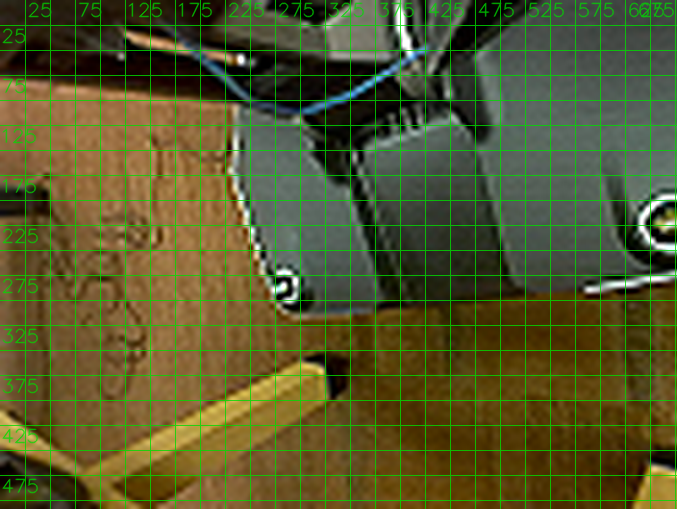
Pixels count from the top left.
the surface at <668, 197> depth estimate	45 cm.
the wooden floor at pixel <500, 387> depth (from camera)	88 cm.
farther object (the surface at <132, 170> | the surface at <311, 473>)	The surface at <132, 170>.
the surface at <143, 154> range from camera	148 cm.
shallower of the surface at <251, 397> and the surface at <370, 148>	The surface at <370, 148>.
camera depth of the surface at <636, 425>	74 cm.
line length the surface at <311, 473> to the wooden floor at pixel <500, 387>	58 cm.
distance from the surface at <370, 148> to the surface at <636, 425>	59 cm.
